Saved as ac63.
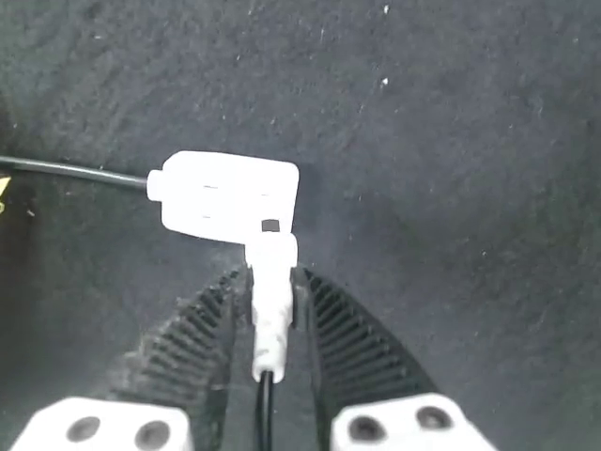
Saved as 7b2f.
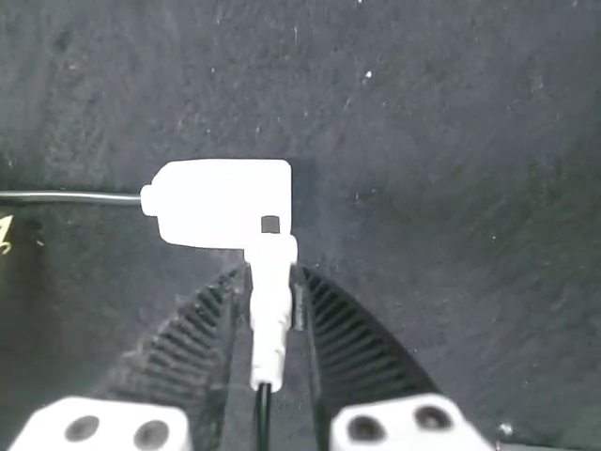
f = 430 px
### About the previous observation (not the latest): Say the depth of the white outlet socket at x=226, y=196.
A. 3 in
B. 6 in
B. 6 in

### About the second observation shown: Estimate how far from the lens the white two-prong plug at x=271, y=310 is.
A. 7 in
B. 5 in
B. 5 in

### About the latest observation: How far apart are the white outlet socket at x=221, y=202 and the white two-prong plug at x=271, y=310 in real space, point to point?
2 in

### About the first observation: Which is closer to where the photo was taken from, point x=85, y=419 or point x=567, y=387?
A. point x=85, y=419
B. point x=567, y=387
A. point x=85, y=419

